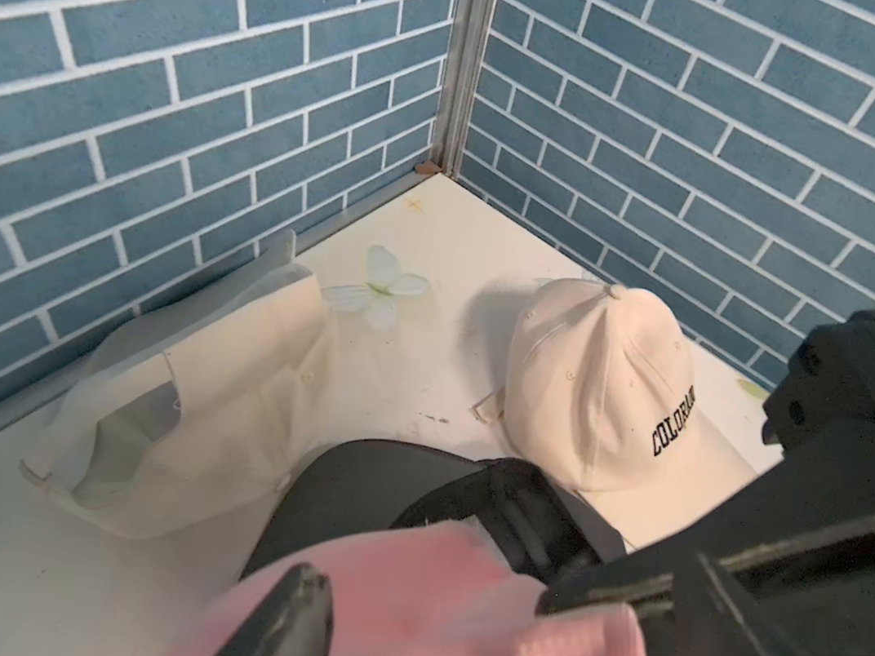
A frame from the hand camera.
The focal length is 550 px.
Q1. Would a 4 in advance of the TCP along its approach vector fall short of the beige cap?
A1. yes

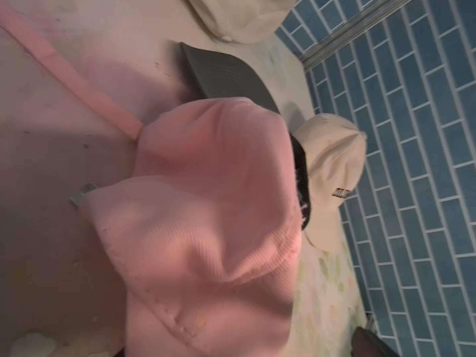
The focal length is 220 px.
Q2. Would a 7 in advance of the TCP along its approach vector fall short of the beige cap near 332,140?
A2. yes

